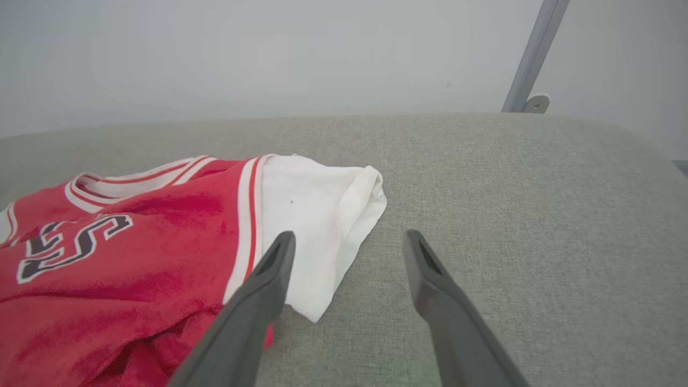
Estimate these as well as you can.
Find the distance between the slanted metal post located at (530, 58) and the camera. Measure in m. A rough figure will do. 0.42 m
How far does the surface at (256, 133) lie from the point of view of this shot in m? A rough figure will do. 0.32 m
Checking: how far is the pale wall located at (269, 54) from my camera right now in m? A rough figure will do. 0.43 m
